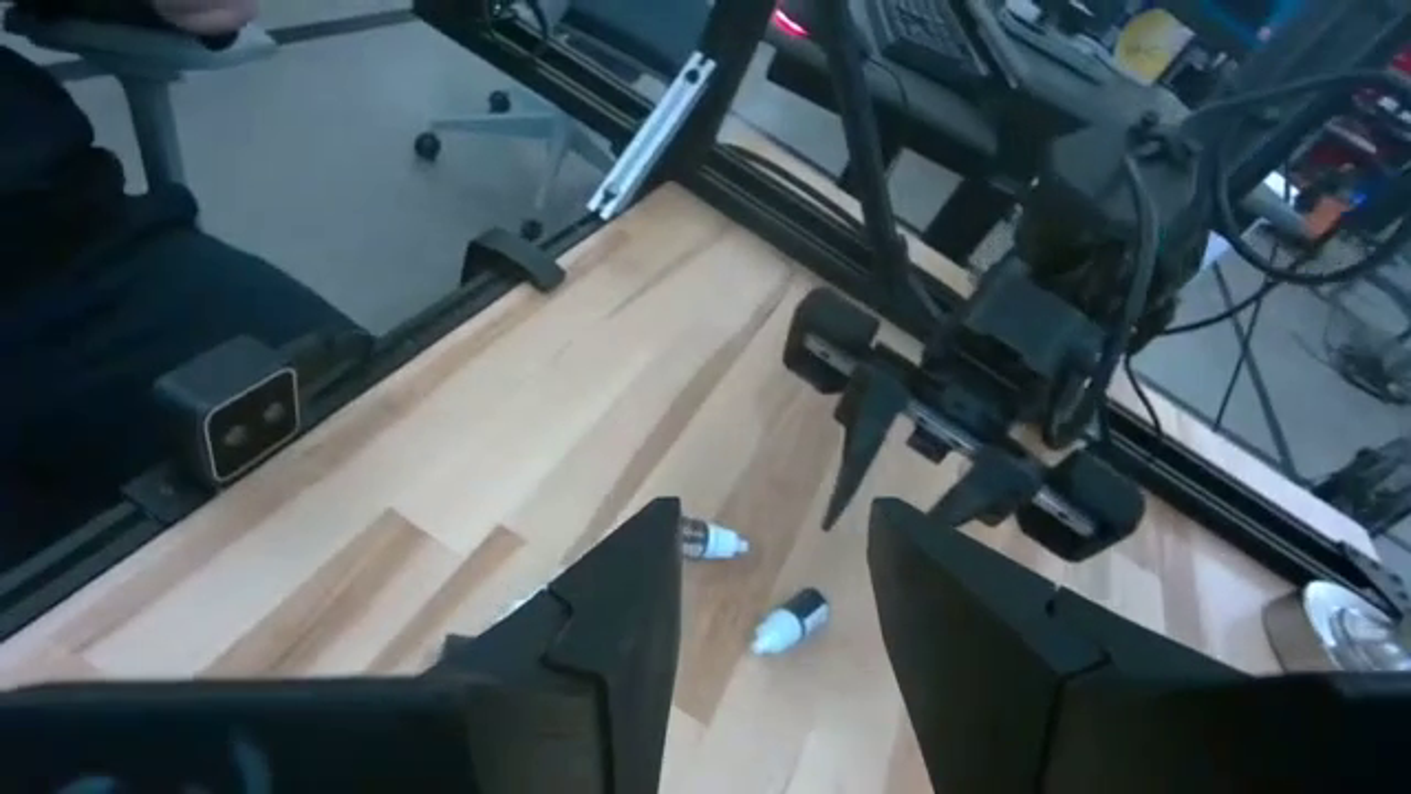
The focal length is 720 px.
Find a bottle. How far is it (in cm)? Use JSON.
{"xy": [785, 627], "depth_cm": 35.3}
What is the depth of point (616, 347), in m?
0.461
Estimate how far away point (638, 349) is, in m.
0.469
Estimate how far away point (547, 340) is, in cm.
43.9
